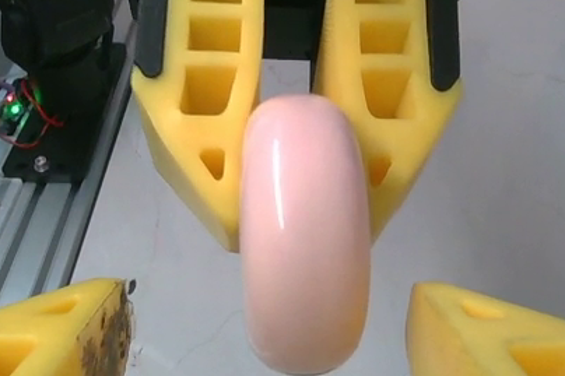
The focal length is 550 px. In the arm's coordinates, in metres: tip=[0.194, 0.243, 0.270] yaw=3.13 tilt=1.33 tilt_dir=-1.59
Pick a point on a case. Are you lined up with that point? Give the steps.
Case: pixel (302, 250)
Spot straight below the gripper: (269, 307)
Offset right in the picture: about 0.005 m
Offset up in the picture: about -0.002 m
Picture right, in the arm's axes = (cos(yaw), sin(yaw)) = (cos(3.13), sin(3.13)) = (-1.000, 0.012)
Picture up, in the arm's axes = (-sin(yaw), cos(yaw)) = (-0.012, -1.000)
Move = offset right * picture right + offset up * picture up = 0.005 * (-1.000, 0.012) + (-0.002) * (-0.012, -1.000) = (-0.005, 0.002) m
Goal = tip + move = (0.194, 0.243) + (-0.005, 0.002) = (0.189, 0.245) m
Distance to move = sqrt((-0.005)^2 + 0.002^2) = 0.005 m
Lined up (within 0.02 m)? 0.005 < 0.02, so yes
